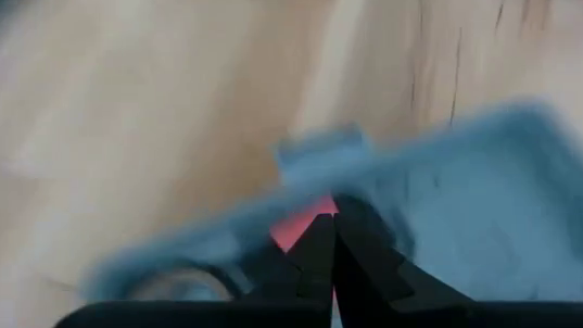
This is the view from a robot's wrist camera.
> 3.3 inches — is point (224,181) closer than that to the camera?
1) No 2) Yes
1)
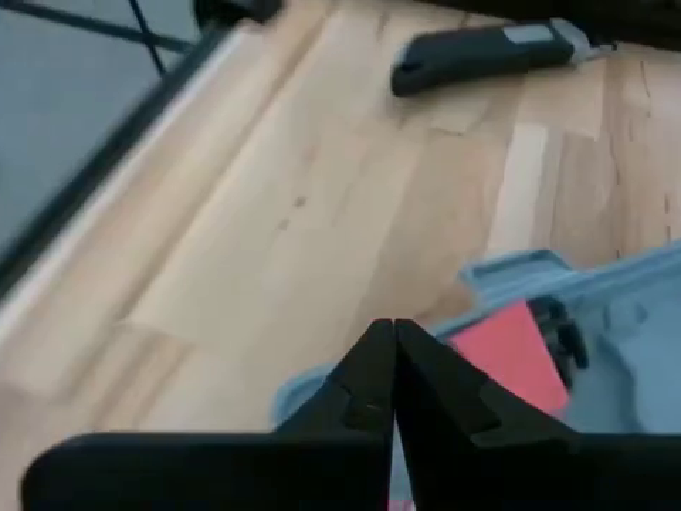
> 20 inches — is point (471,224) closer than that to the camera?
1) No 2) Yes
2)
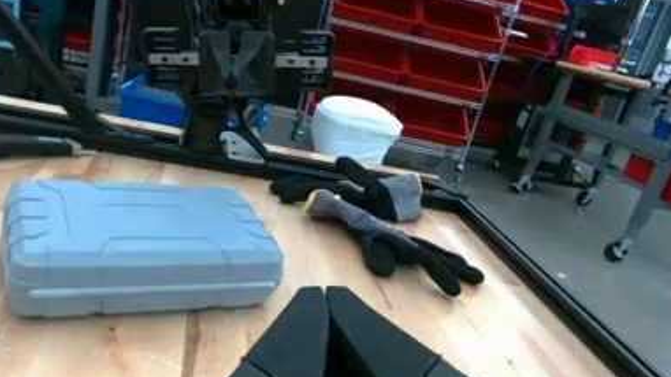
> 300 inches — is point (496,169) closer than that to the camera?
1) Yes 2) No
1)
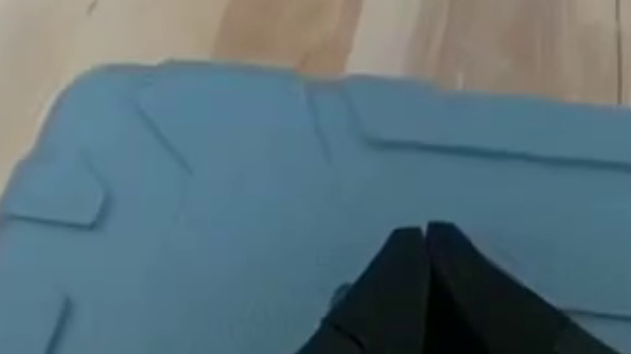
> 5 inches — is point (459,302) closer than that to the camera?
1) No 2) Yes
2)
